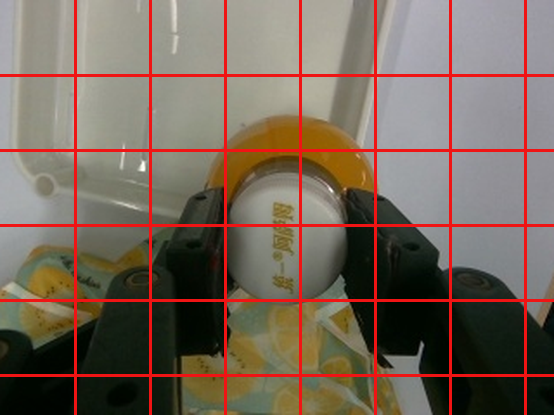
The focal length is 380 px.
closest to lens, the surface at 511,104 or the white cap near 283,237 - the white cap near 283,237
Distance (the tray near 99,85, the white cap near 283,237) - 208 mm
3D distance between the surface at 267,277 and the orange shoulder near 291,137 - 49 mm
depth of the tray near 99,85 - 240 mm
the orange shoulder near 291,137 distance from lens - 122 mm
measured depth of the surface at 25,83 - 211 mm
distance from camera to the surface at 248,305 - 212 mm
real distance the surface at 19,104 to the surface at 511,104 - 301 mm
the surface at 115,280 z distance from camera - 71 mm
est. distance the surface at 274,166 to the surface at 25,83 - 189 mm
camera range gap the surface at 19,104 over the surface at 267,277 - 115 mm
